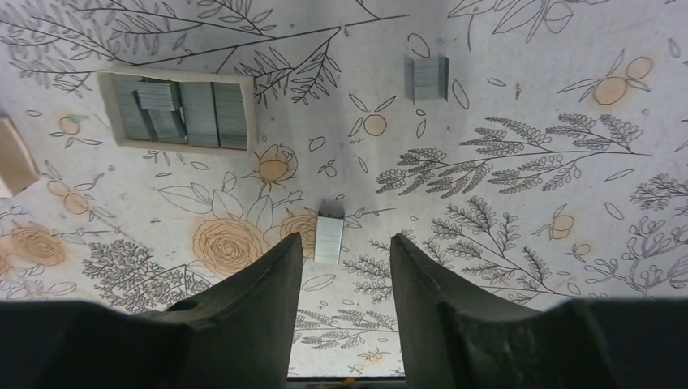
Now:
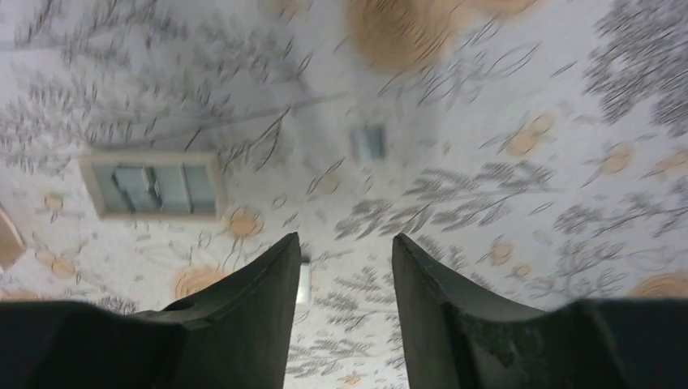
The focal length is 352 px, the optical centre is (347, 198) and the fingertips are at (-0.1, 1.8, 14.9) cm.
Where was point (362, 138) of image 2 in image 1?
[421, 71]
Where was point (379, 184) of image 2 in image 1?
[433, 130]
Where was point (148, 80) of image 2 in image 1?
out of view
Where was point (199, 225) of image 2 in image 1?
[225, 163]
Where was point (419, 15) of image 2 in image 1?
out of view
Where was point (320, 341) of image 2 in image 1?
[344, 311]
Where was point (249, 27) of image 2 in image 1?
out of view
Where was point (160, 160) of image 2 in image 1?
[188, 77]
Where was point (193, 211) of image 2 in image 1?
[220, 144]
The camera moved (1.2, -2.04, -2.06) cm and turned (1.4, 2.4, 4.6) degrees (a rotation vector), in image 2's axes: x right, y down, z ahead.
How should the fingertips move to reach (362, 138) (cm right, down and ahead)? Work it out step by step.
Match in image 1: (421, 71)
Lens distortion: small
With the camera's turn undone = (421, 71) rotated by (-1.4, -2.4, -4.6) degrees = (395, 77)
Parallax in y = 77 - 138 = -61 px
Pixels from centre = 77 - 198 = -121 px
Depth = (focal length * move down - pixels from centre * move ahead) / parallax = (352 * (-2.04) - (-121) * (-2.06)) / (-61) = (-718.08 - 249.26) / (-61) = -967.34 / (-61) = 15.9 cm
Right of the camera = (x - centre x) * depth / focal length = (362 - 347) * 15.9 / 352 = 0.7 cm
Down from the camera = (y - centre y) * depth / focal length = (138 - 198) * 15.9 / 352 = -2.7 cm
Offset = (right, down, depth) - fingertips = (0.7, -2.7, 15.9) - (-0.1, 1.8, 14.9) = (0.8, -4.5, 1.0) cm
If I closed now, would that point be between the fingertips? no
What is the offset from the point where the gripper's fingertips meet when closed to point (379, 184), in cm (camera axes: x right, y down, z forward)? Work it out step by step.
Match in image 1: (433, 130)
Lens distortion: small
With the camera's turn undone = (433, 130) rotated by (-1.4, -2.4, -4.6) degrees = (412, 133)
Parallax in y = 133 - 184 = -51 px
Pixels from centre = 133 - 198 = -65 px
Depth = (focal length * move down - pixels from centre * move ahead) / parallax = (352 * (-2.04) - (-65) * (-2.06)) / (-51) = (-718.08 - 133.9) / (-51) = -851.98 / (-51) = 16.7 cm
Right of the camera = (x - centre x) * depth / focal length = (379 - 347) * 16.7 / 352 = 1.5 cm
Down from the camera = (y - centre y) * depth / focal length = (184 - 198) * 16.7 / 352 = -0.7 cm
Offset = (right, down, depth) - fingertips = (1.5, -0.7, 16.7) - (-0.1, 1.8, 14.9) = (1.6, -2.5, 1.8) cm
If I closed now, would that point be between the fingertips? no
